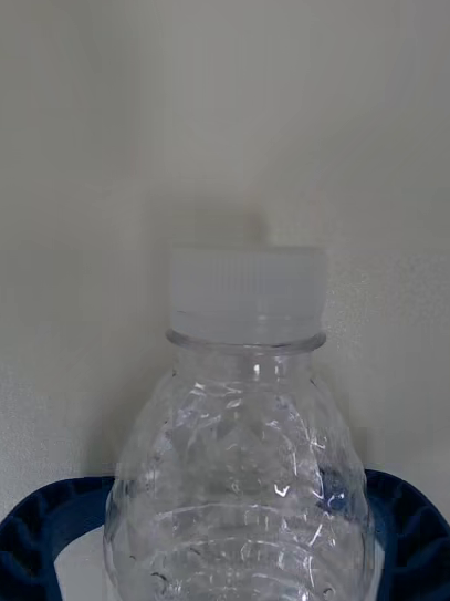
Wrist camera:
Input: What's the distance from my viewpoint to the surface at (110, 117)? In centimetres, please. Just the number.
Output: 11.6
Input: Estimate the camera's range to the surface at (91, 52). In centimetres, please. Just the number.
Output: 11.4
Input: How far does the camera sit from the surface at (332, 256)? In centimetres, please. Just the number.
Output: 12.1
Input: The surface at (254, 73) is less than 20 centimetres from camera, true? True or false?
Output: True.
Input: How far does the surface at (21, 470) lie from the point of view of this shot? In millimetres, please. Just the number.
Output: 125
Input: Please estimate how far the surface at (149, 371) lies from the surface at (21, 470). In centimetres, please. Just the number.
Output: 4.9
